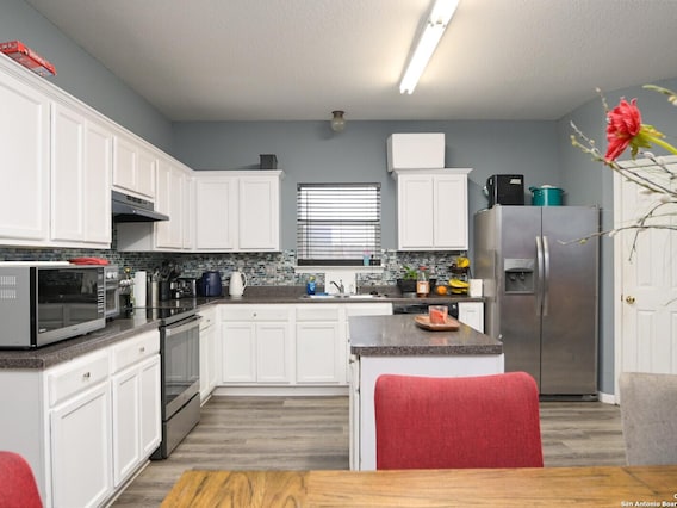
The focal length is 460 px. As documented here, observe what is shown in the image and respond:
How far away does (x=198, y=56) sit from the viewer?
11.1 feet

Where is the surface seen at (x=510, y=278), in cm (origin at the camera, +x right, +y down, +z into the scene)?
(156, 22, 414)

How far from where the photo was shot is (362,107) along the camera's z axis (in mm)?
4525

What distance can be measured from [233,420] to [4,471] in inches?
118

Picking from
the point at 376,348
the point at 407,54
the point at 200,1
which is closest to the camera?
the point at 376,348

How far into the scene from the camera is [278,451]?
3.06 m

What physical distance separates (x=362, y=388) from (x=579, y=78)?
3280 mm

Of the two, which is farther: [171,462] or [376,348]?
[171,462]

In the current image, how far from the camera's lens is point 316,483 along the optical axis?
3.36 feet

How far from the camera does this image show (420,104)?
4429 millimetres

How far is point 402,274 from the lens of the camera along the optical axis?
16.0 feet

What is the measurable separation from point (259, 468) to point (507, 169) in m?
3.84

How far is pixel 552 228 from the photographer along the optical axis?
13.5 feet

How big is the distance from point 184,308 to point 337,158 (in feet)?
7.83

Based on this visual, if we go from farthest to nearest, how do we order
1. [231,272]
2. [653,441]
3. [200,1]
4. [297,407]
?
[231,272] → [297,407] → [200,1] → [653,441]

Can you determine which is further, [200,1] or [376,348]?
[200,1]

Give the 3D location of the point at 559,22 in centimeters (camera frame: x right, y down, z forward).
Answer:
(141, -148, 292)

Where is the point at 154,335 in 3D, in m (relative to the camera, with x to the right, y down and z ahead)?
(-1.14, 0.50, 2.85)

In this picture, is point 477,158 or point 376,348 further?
point 477,158

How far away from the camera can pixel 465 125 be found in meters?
4.96

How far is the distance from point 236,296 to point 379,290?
1.48 m

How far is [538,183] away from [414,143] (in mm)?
1475

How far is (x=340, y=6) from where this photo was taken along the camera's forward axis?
8.95 ft
